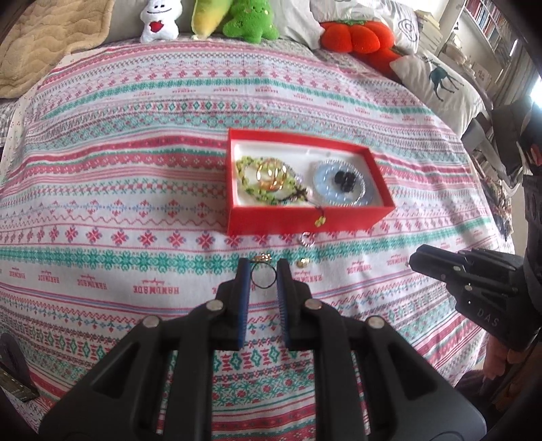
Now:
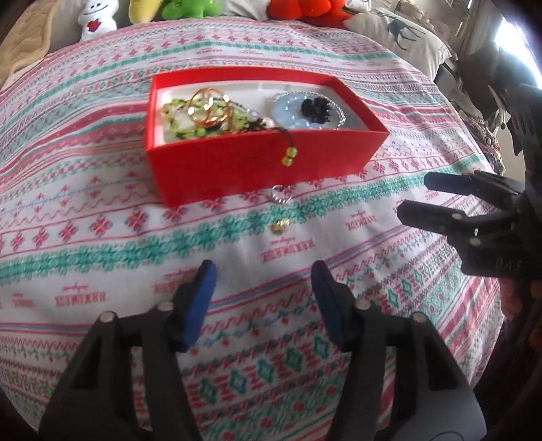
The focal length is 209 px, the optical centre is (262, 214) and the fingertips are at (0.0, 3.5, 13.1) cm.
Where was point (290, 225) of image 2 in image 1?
[309, 263]
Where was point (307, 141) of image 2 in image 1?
[333, 212]
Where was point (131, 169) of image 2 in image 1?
[202, 200]
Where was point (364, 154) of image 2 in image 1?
[373, 220]
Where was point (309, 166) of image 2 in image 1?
[331, 222]
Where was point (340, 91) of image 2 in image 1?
[369, 161]
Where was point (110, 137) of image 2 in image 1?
[182, 165]
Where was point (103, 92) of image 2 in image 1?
[173, 114]
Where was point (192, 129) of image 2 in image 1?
[257, 188]
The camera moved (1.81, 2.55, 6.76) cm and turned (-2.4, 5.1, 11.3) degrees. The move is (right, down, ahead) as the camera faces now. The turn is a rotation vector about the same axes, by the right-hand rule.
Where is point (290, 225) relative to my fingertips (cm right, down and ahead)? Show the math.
Match in image 1: (309, 263)
Lens distortion: too large to triangulate
Estimated depth ~ 14.8 cm
Right of the camera = (x - centre x) * depth / focal length = (290 - 262) * 14.8 / 209 = 2.0 cm
Down from the camera = (y - centre y) * depth / focal length = (225 - 214) * 14.8 / 209 = 0.8 cm
Offset = (right, down, depth) - fingertips = (2.0, 0.8, 14.8) - (0.0, 3.5, 13.1) = (2.0, -2.7, 1.7) cm
Would the fingertips close on that exact spot? no
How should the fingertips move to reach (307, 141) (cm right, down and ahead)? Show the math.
Match in image 1: (333, 212)
Lens distortion: small
Corrected for the turn = (333, 212) rotated by (2.4, -5.1, -11.3) degrees = (311, 192)
Parallax in y = 192 - 141 = 51 px
Pixels from centre = 192 - 214 = -22 px
Depth = (focal length * move down - pixels from centre * move ahead) / parallax = (209 * 2.55 - (-22) * 6.76) / 51 = (532.95 - (-148.72)) / 51 = 681.67 / 51 = 13.4 cm
Right of the camera ~ 3.1 cm
Down from the camera ~ -4.9 cm
Offset = (right, down, depth) - fingertips = (3.1, -4.9, 13.4) - (0.0, 3.5, 13.1) = (3.1, -8.4, 0.3) cm
Would the fingertips close on that exact spot? no
